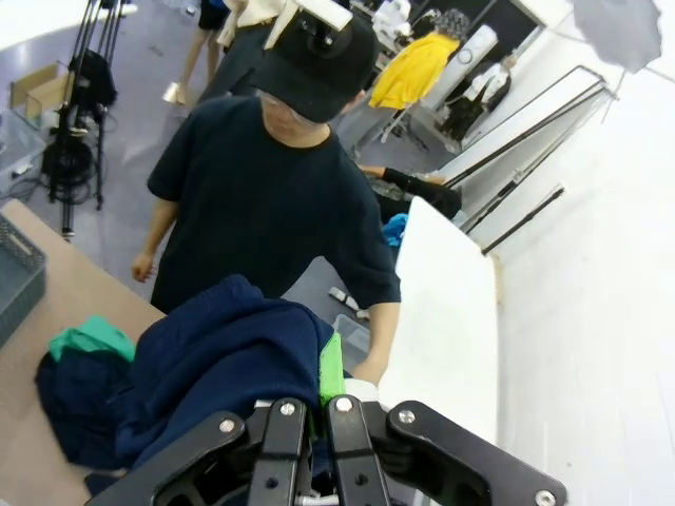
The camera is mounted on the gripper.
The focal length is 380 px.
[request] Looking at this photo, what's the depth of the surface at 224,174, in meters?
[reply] approximately 0.750m
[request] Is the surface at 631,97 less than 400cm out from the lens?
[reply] yes
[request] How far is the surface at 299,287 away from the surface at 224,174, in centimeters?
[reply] approximately 160.5cm
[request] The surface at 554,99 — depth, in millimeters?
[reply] approximately 3114mm
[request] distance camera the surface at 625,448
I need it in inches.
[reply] approximately 41.3in
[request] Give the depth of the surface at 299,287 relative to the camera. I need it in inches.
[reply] approximately 91.4in
